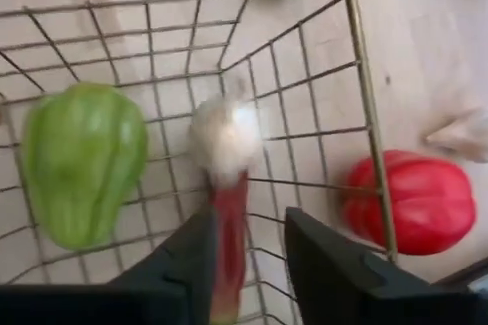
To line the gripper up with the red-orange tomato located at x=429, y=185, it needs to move 13 centimeters to the right.
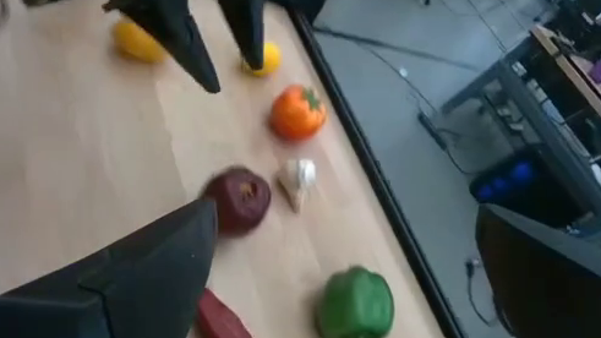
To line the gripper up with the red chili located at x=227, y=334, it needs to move 9 centimeters to the left.
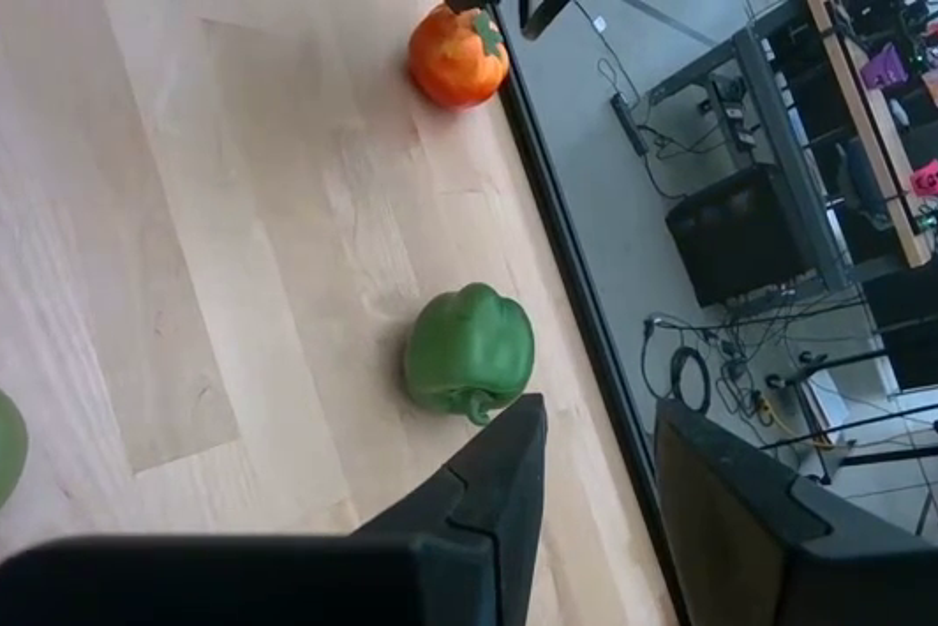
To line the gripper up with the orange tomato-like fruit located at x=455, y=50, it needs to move 9 centimeters to the left.
